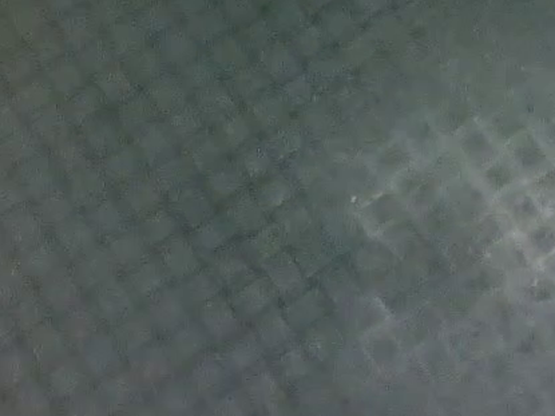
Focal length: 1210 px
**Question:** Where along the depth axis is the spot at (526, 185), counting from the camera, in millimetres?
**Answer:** I'd say 322 millimetres.

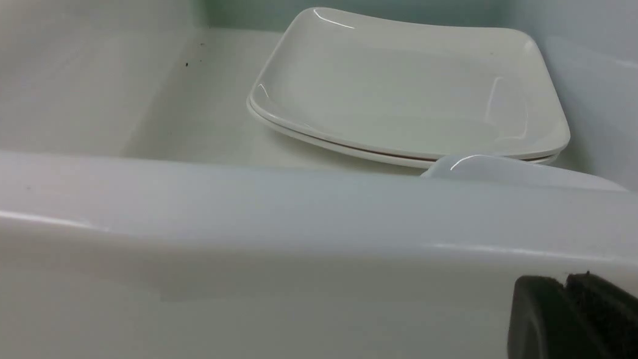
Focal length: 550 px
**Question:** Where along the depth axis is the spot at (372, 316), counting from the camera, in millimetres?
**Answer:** I'd say 138 millimetres.

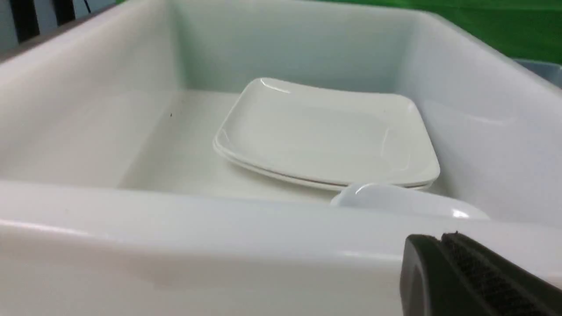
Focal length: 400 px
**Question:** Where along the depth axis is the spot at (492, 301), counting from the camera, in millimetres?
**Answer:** I'd say 87 millimetres.

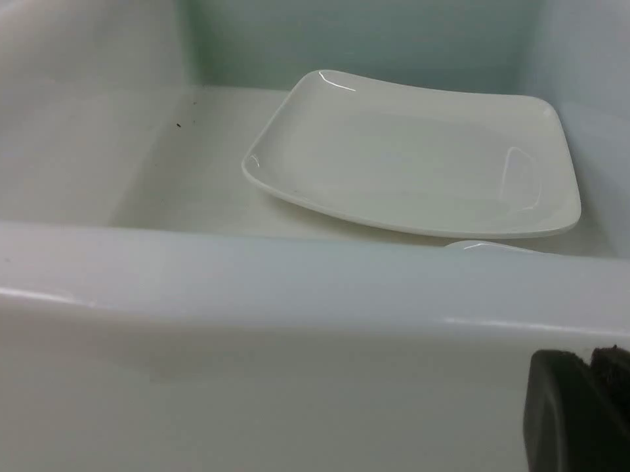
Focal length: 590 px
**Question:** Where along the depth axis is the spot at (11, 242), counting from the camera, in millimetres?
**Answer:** I'd say 142 millimetres.

